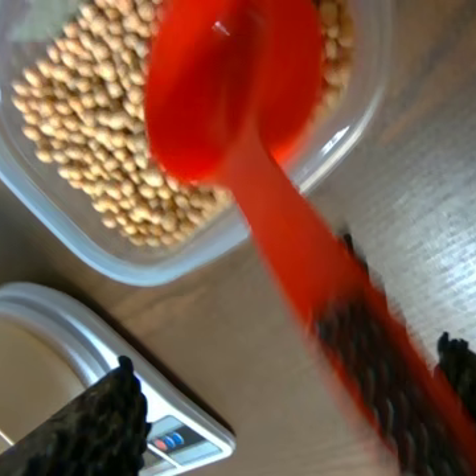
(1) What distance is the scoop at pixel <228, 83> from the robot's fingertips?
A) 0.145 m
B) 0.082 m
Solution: B) 0.082 m
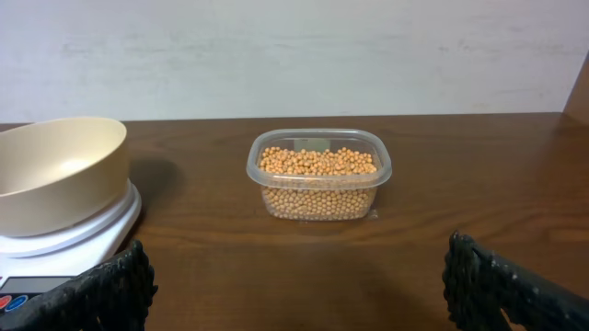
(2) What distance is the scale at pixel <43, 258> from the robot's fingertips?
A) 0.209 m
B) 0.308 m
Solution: B) 0.308 m
